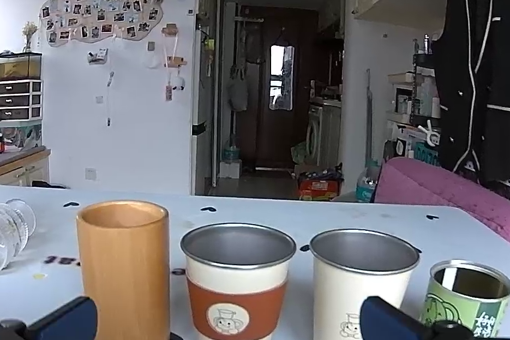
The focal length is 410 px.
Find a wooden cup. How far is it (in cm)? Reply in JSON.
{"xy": [121, 238], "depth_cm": 26.2}
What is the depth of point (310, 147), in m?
3.991
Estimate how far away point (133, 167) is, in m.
2.649
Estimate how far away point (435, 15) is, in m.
1.745
